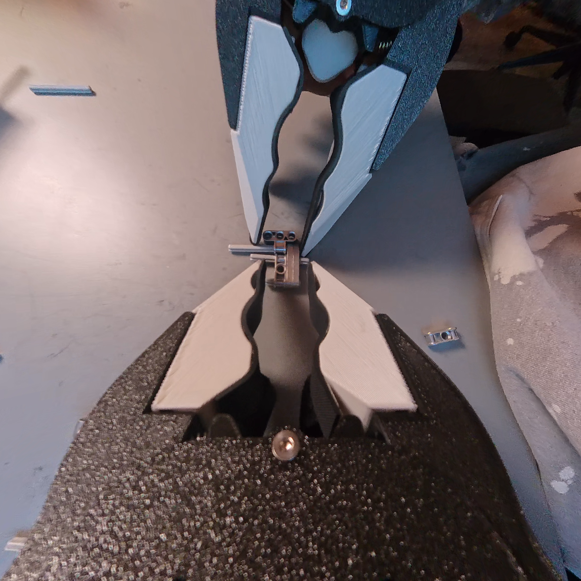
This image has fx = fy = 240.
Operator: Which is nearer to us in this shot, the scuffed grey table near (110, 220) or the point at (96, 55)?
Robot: scuffed grey table near (110, 220)
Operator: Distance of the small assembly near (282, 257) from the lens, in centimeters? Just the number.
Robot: 17
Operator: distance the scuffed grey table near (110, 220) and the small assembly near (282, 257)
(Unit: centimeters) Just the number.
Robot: 12
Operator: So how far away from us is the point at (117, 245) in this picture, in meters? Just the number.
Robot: 0.16
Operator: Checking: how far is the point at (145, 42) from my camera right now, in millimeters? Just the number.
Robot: 204
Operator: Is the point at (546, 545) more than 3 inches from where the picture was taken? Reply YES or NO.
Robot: YES.
